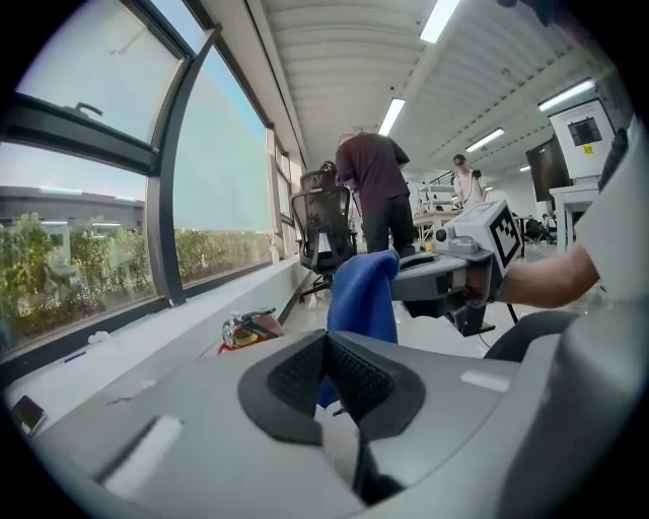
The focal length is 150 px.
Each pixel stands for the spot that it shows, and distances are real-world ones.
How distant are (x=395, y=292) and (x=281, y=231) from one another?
2.17m

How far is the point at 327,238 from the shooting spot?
124.8 cm

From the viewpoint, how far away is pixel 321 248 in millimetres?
1253

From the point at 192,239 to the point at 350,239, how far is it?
1168 mm

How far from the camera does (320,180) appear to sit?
1.15 metres

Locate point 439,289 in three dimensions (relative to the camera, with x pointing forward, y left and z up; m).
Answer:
(0.131, -0.118, -0.033)

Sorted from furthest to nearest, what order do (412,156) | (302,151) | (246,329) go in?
(412,156) > (302,151) > (246,329)

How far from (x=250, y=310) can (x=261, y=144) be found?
87.67 inches

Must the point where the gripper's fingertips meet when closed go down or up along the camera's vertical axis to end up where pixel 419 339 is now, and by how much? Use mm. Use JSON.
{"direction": "down", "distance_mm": 403}

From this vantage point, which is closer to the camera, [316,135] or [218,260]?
[218,260]

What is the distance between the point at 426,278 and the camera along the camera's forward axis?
13.5 centimetres

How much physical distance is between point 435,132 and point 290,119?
3.27 m

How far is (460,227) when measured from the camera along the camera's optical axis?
0.15 meters

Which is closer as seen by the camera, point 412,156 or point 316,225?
point 316,225

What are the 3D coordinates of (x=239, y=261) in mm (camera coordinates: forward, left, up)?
(1213, 704, -35)

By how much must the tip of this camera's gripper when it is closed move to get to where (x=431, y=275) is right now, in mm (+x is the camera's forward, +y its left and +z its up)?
(23, -100, 35)

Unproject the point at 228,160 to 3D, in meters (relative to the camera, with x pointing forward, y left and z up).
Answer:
(1.088, 0.821, 0.847)

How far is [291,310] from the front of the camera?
52.80 inches

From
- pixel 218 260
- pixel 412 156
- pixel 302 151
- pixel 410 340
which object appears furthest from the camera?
pixel 412 156

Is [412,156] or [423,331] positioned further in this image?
[412,156]

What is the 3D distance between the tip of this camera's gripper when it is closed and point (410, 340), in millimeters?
875

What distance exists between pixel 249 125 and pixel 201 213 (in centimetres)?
152.6

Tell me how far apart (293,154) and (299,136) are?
460mm

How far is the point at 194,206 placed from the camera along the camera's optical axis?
0.74 m

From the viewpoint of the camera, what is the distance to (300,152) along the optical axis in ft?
10.00

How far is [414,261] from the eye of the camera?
189 millimetres

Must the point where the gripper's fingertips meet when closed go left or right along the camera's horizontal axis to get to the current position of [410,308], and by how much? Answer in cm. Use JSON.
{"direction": "right", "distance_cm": 10.9}
